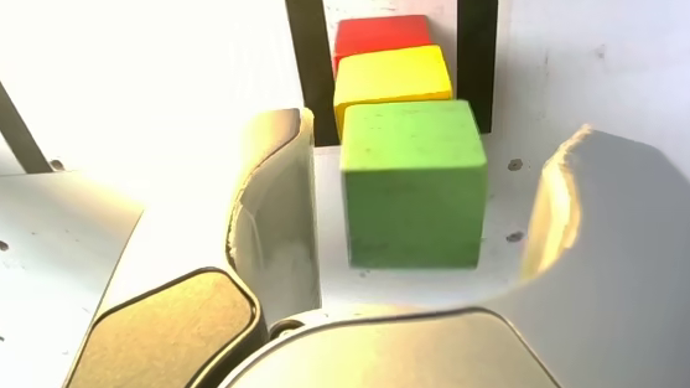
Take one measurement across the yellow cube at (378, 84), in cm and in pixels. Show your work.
Physical size: about 4.6 cm
Edges: (333, 101), (444, 61)
Size in the image = sqrt((444 - 333)^2 + (101 - 61)^2) = 118 px
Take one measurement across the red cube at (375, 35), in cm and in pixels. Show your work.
Physical size: about 4.6 cm
Edges: (335, 49), (427, 19)
Size in the image = sqrt((427 - 335)^2 + (49 - 19)^2) = 97 px
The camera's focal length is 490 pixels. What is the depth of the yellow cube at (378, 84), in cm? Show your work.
Distance from the camera = focal length * physical size / size in the image = 490 * 4.6 / 118 = 19.1 cm
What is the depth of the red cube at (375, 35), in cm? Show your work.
Distance from the camera = focal length * physical size / size in the image = 490 * 4.6 / 97 = 23.2 cm
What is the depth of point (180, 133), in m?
0.281
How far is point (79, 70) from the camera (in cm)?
26.4
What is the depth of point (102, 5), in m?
0.242
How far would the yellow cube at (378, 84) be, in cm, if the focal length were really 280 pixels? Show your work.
Distance from the camera = focal length * physical size / size in the image = 280 * 4.6 / 118 = 10.9 cm
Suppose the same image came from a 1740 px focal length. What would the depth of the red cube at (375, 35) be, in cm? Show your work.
Distance from the camera = focal length * physical size / size in the image = 1740 * 4.6 / 97 = 82.5 cm
